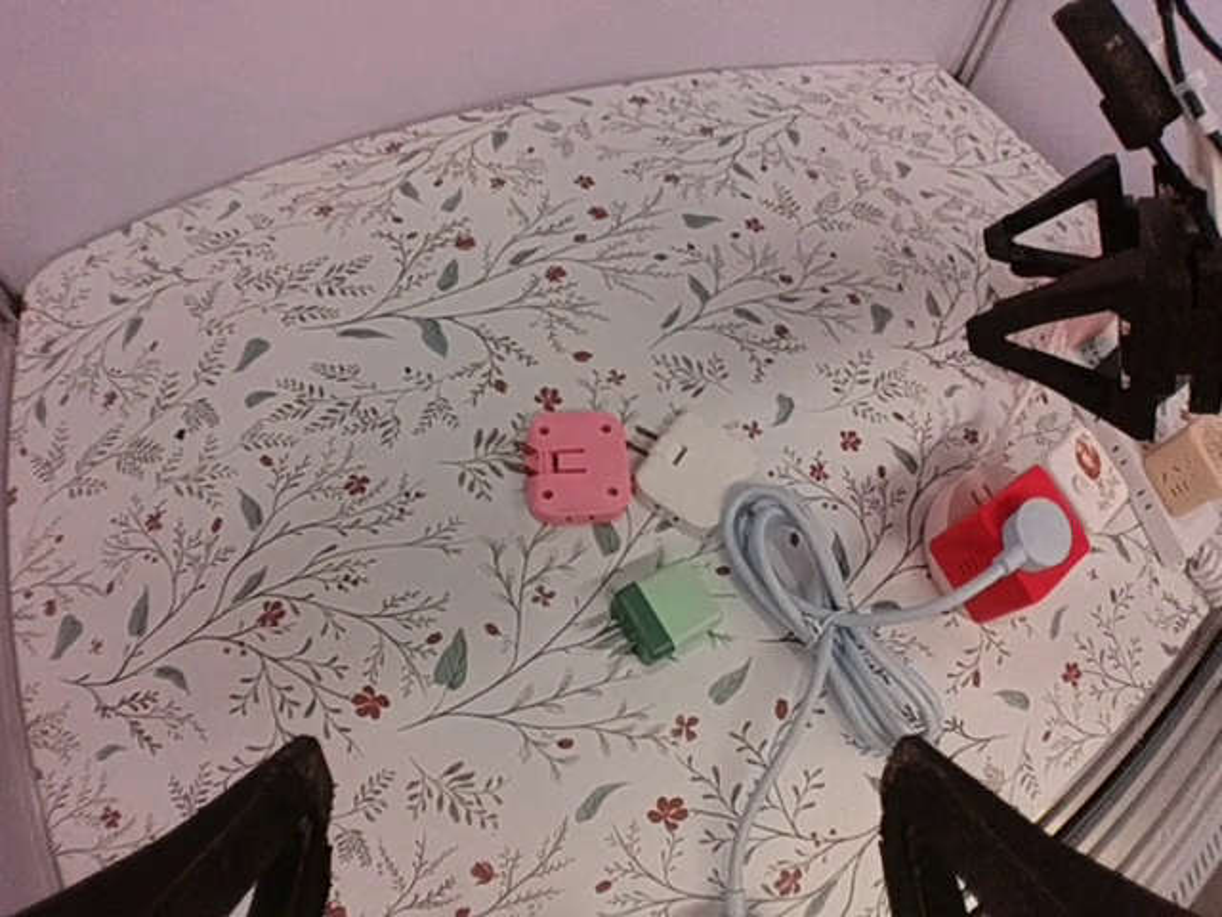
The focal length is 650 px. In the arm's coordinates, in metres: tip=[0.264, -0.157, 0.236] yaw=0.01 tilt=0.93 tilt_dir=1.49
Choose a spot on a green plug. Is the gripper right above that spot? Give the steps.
Green plug: pixel (663, 612)
Going straight down, the gripper lands at: (553, 773)
Offset right in the picture ≈ 0.053 m
Offset up in the picture ≈ 0.080 m
Picture right, in the arm's axes = (cos(yaw), sin(yaw)) = (cos(0.01), sin(0.01)) = (1.000, 0.010)
Picture up, in the arm's axes = (-sin(yaw), cos(yaw)) = (-0.010, 1.000)
Move = offset right · picture right + offset up · picture up = 0.053 · (1.000, 0.010) + 0.080 · (-0.010, 1.000) = (0.052, 0.081) m
Goal = tip + move = (0.264, -0.157) + (0.052, 0.081) = (0.316, -0.076) m
Distance to move = √(0.052² + 0.081²) = 0.096 m
Lined up (within 0.02 m)? 0.096 ≥ 0.02, so no
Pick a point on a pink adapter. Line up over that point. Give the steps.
Pink adapter: pixel (579, 469)
Going straight down, the gripper lands at: (553, 773)
Offset right in the picture ≈ 0.010 m
Offset up in the picture ≈ 0.164 m
Picture right, in the arm's axes = (cos(yaw), sin(yaw)) = (cos(0.01), sin(0.01)) = (1.000, 0.010)
Picture up, in the arm's axes = (-sin(yaw), cos(yaw)) = (-0.010, 1.000)
Move = offset right · picture right + offset up · picture up = 0.010 · (1.000, 0.010) + 0.164 · (-0.010, 1.000) = (0.008, 0.164) m
Goal = tip + move = (0.264, -0.157) + (0.008, 0.164) = (0.272, 0.007) m
Distance to move = √(0.008² + 0.164²) = 0.164 m
Lined up already (within 0.02 m)? 0.164 ≥ 0.02, so no
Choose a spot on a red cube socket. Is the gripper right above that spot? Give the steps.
Red cube socket: pixel (969, 545)
Going straight down, the gripper lands at: (553, 773)
Offset right in the picture ≈ 0.215 m
Offset up in the picture ≈ 0.103 m
Picture right, in the arm's axes = (cos(yaw), sin(yaw)) = (cos(0.01), sin(0.01)) = (1.000, 0.010)
Picture up, in the arm's axes = (-sin(yaw), cos(yaw)) = (-0.010, 1.000)
Move = offset right · picture right + offset up · picture up = 0.215 · (1.000, 0.010) + 0.103 · (-0.010, 1.000) = (0.214, 0.105) m
Goal = tip + move = (0.264, -0.157) + (0.214, 0.105) = (0.478, -0.052) m
Distance to move = √(0.214² + 0.105²) = 0.238 m
Lined up (within 0.02 m)? 0.238 ≥ 0.02, so no
